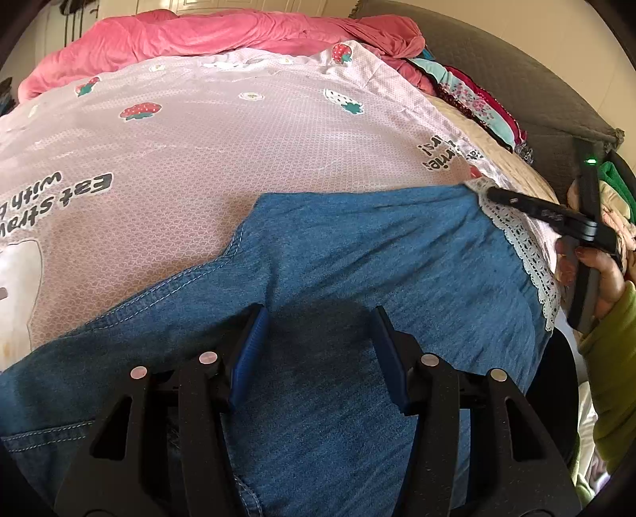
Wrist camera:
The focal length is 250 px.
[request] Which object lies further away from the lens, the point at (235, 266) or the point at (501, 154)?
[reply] point at (501, 154)
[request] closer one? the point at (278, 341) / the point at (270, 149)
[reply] point at (278, 341)
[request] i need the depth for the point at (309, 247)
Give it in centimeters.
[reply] 12
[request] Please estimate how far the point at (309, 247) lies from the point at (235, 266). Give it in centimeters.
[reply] 4
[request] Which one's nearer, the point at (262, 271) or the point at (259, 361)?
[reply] point at (259, 361)
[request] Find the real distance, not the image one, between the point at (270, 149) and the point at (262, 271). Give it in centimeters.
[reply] 14
